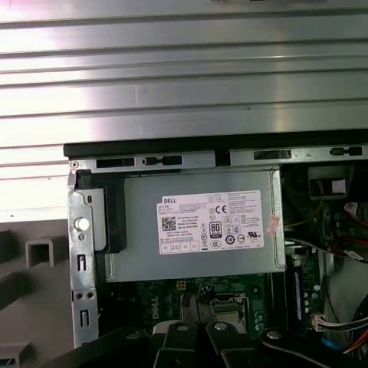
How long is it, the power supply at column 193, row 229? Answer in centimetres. 11.0cm
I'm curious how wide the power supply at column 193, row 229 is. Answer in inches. 3.0in
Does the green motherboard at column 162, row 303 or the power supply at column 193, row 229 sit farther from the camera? the green motherboard
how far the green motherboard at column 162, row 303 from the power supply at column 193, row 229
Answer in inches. 6.9in
